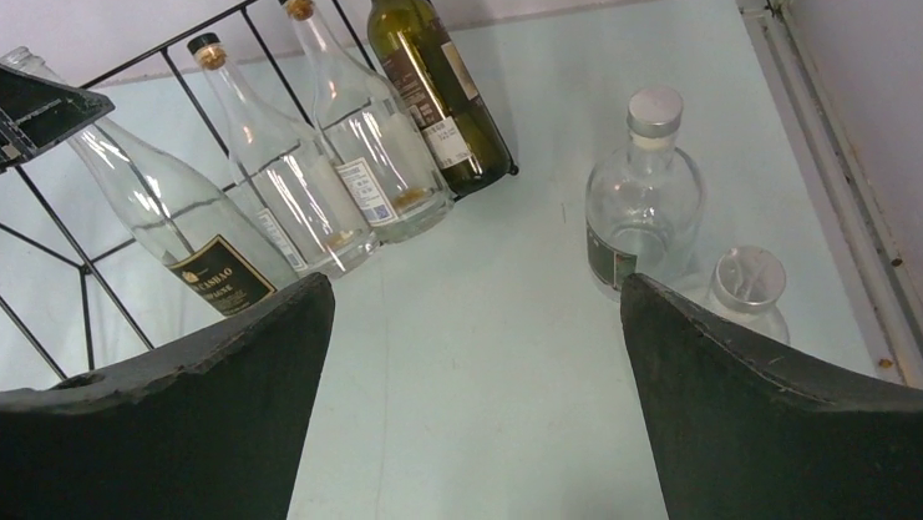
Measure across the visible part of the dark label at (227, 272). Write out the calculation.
Actual size ≈ 5.1 cm
Opposite edges: (204, 297), (243, 256)
Size in pixels = sqrt((243 - 204)^2 + (297 - 256)^2) = 57 px
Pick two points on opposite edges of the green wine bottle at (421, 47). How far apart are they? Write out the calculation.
Actual size ≈ 7.2 cm
Opposite edges: (384, 68), (447, 33)
Size in pixels = sqrt((447 - 384)^2 + (68 - 33)^2) = 72 px
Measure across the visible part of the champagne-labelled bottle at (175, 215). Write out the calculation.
Actual size ≈ 7.8 cm
Opposite edges: (144, 247), (210, 181)
Size in pixels = sqrt((210 - 144)^2 + (247 - 181)^2) = 93 px
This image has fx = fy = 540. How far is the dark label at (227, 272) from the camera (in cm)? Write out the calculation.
Depth = focal length * actual size / size in pixels = 540 * 5.1 / 57 = 48.3 cm
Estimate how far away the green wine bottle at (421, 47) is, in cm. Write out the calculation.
Depth = focal length * actual size / size in pixels = 540 * 7.2 / 72 = 54.0 cm
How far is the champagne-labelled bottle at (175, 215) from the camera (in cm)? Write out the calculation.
Depth = focal length * actual size / size in pixels = 540 * 7.8 / 93 = 45.3 cm
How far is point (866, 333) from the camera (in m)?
0.469
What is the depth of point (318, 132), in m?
0.523
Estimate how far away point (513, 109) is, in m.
0.662
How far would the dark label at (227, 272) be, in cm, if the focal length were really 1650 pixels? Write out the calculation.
Depth = focal length * actual size / size in pixels = 1650 * 5.1 / 57 = 147.6 cm
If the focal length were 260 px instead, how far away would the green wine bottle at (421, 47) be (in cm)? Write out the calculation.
Depth = focal length * actual size / size in pixels = 260 * 7.2 / 72 = 26.0 cm
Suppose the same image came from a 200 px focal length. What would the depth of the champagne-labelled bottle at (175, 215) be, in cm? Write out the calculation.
Depth = focal length * actual size / size in pixels = 200 * 7.8 / 93 = 16.8 cm
